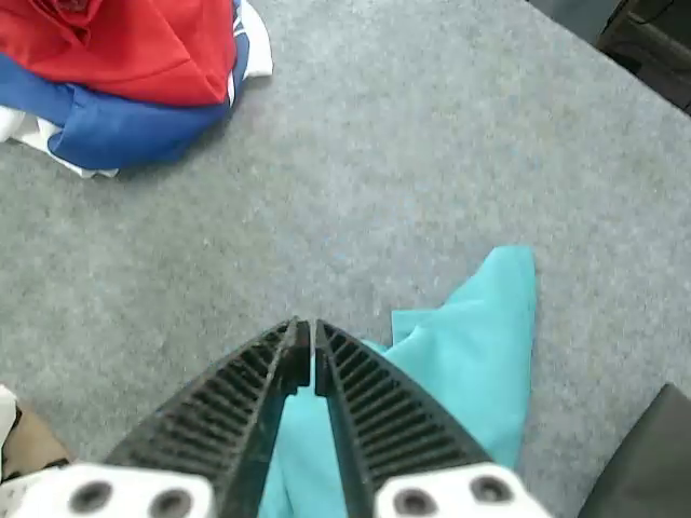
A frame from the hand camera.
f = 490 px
<question>How far do you reckon the spot at pixel [236, 284] is from the teal shirt at [463, 346]? Reply in plain English.</question>
<answer>About 16.4 cm.</answer>
<question>Using depth, how far is the spot at pixel [234, 87] from the spot at pixel [400, 128]? Reply in plain English.</question>
<answer>I get 13.2 cm.</answer>
<question>Please report the distance between the lens and the spot at pixel [400, 128]. Reply in plain English.</question>
<answer>Depth: 38.0 cm.</answer>
<question>Depth to the spot at pixel [457, 302], please. Reply in plain English.</question>
<answer>Roughly 34.7 cm from the viewpoint.</answer>
<question>Find the distance between the teal shirt at [463, 346] and the camera. Reply in plain English.</question>
<answer>34.0 cm from the camera.</answer>
<question>Find the depth of the spot at pixel [320, 288]. Reply in plain English.</question>
<answer>34.7 cm, roughly.</answer>
<question>What distance separates the spot at pixel [470, 86] from the camera? Reply in plain English.</question>
<answer>Maybe 39.2 cm.</answer>
